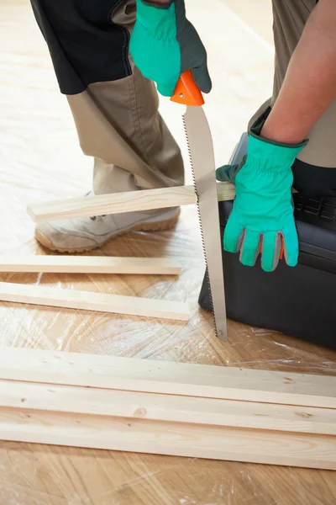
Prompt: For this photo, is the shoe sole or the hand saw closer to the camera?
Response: the hand saw

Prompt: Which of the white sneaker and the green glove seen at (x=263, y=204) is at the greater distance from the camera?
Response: the white sneaker

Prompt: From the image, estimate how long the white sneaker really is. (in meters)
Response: 0.27 metres

